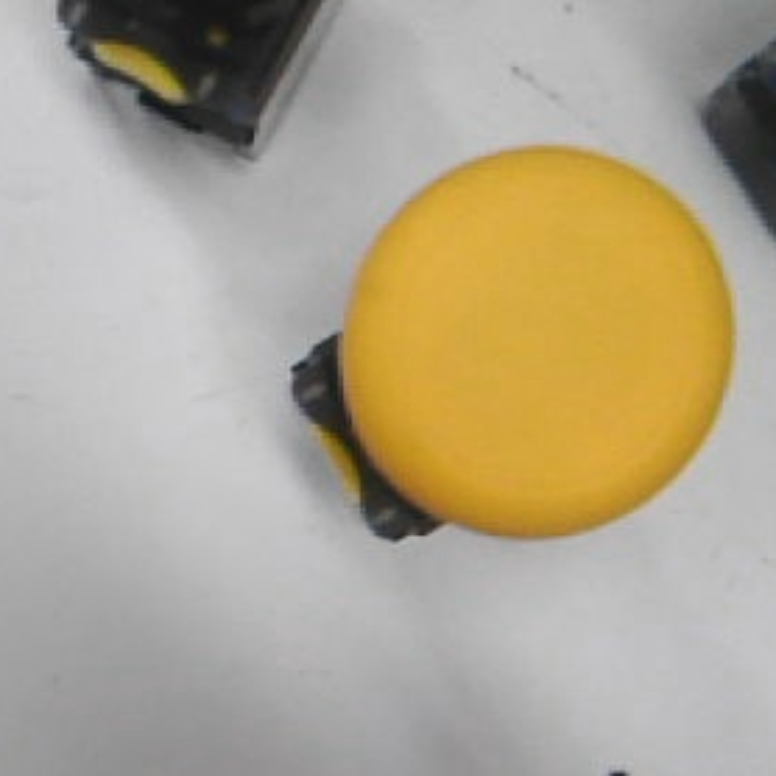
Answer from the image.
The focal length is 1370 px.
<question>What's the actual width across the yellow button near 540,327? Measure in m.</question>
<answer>Looks like 0.038 metres.</answer>
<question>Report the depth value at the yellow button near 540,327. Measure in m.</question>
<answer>0.134 metres from the camera.</answer>
